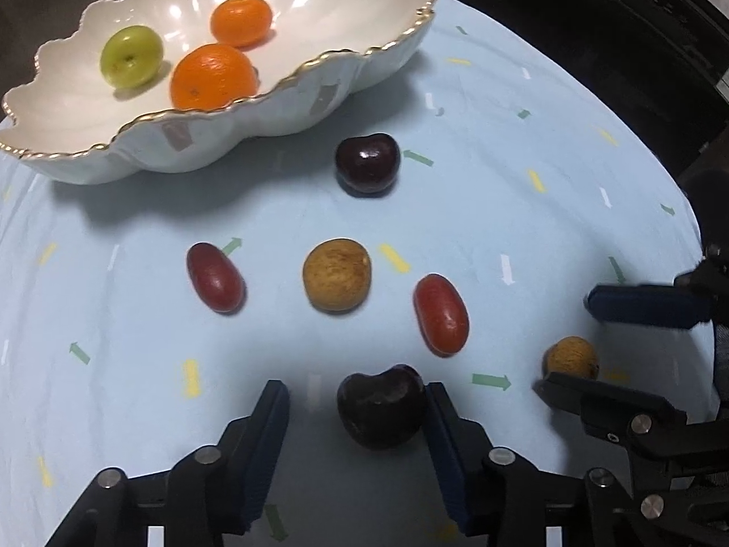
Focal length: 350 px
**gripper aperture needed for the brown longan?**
roughly 2.5 cm

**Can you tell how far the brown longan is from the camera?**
roughly 12.0 cm

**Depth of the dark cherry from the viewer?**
roughly 14.2 cm

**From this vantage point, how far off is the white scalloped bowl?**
roughly 11.7 cm

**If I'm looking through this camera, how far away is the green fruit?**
roughly 15.0 cm

